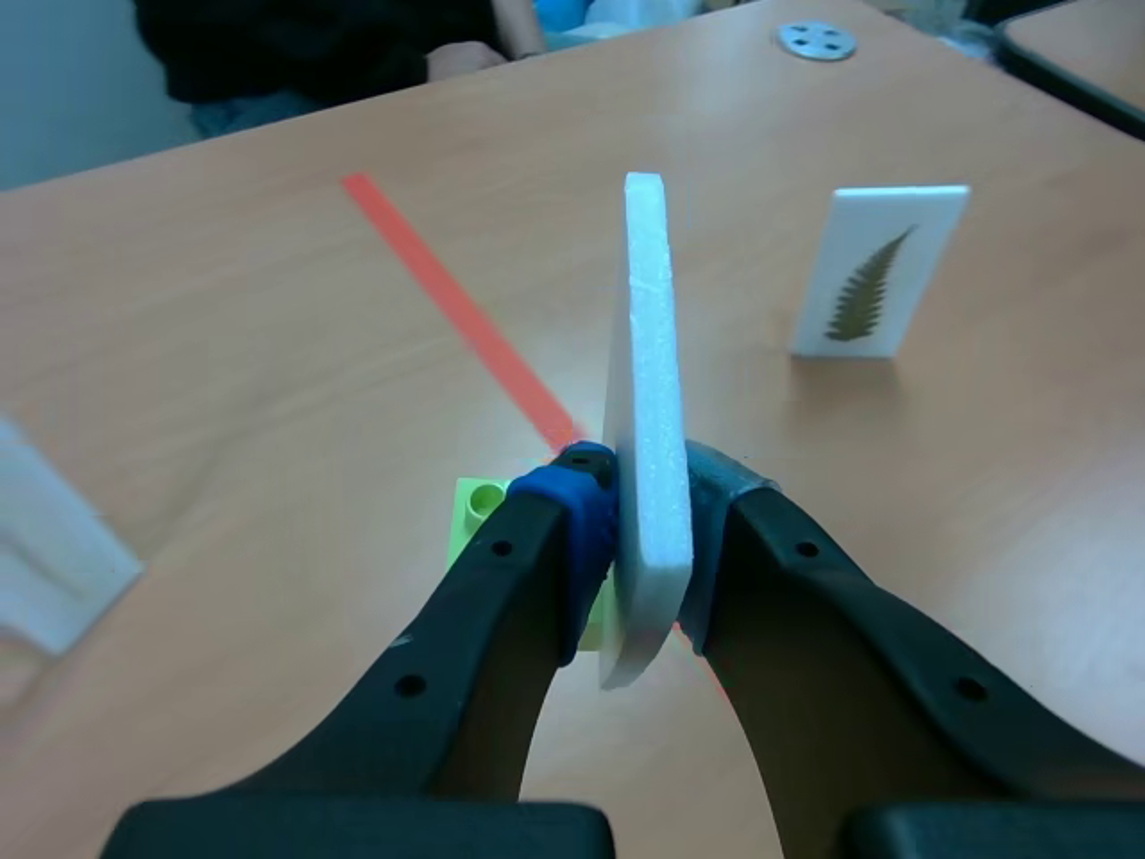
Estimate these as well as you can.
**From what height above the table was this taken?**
29.5 cm.

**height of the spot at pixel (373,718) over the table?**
22.7 cm.

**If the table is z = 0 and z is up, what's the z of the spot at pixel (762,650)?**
20.5 cm.

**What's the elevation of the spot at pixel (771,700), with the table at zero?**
20.2 cm.

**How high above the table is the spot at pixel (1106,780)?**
23.6 cm.

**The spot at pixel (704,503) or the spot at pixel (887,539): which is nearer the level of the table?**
The spot at pixel (887,539).

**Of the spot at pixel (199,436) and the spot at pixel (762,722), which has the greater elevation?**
The spot at pixel (762,722).

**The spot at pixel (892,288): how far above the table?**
4.3 cm.

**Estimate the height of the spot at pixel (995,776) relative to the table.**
23.6 cm.

